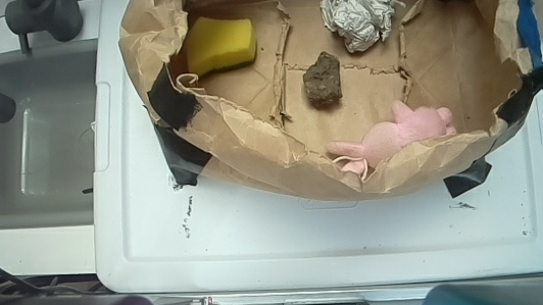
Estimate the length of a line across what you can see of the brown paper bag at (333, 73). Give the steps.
Actual size: about 21.9 cm
Opposite edges: (129, 73), (530, 73)
Size in pixels = 530 - 129 = 401 px
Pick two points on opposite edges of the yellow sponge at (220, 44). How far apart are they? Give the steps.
Actual size: about 3.8 cm
Opposite edges: (220, 20), (220, 69)
Size in pixels = 69 - 20 = 49 px
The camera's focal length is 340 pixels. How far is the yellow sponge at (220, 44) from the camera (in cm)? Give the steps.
Distance from the camera = focal length * actual size / size in pixels = 340 * 3.8 / 49 = 26.4 cm
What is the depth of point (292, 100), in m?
0.288
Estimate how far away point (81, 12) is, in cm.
32.1
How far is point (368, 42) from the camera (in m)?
0.277
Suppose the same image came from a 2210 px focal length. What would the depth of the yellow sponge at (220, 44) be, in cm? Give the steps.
Distance from the camera = focal length * actual size / size in pixels = 2210 * 3.8 / 49 = 171.4 cm
